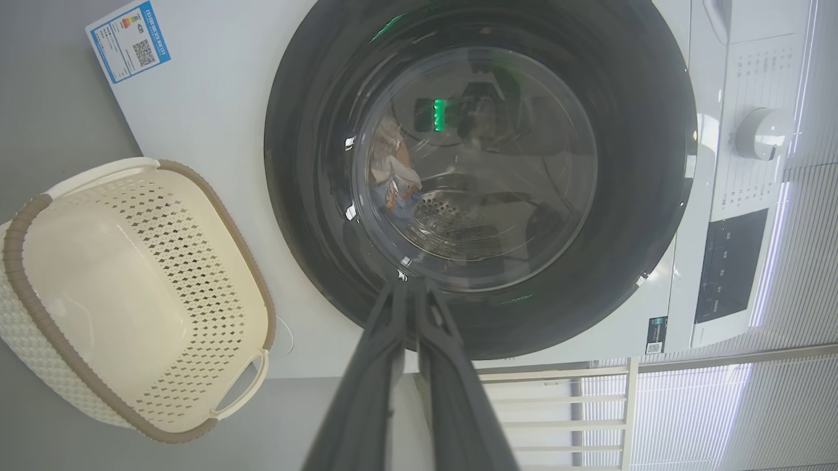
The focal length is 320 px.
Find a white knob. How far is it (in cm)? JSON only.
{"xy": [760, 134], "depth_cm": 38.3}
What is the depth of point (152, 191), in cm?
42.3
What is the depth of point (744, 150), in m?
0.397
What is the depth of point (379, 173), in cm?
47.5
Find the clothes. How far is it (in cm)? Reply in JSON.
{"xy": [393, 177], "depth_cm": 49.4}
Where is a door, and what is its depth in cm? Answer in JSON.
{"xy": [622, 197], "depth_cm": 38.0}
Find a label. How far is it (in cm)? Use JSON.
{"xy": [127, 40], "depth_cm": 41.9}
